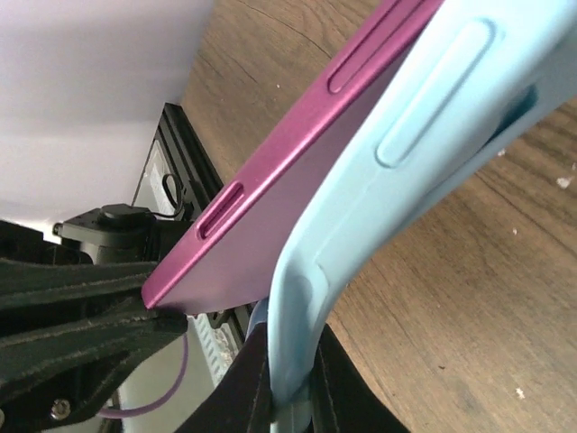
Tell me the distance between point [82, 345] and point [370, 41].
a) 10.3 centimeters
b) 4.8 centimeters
a
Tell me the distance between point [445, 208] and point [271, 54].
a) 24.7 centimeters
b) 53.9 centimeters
a
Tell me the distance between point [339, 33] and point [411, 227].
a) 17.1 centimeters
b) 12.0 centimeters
a
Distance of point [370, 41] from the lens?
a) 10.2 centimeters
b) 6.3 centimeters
b
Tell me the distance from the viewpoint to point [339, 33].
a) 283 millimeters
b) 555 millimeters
a
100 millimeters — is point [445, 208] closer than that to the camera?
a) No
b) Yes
a
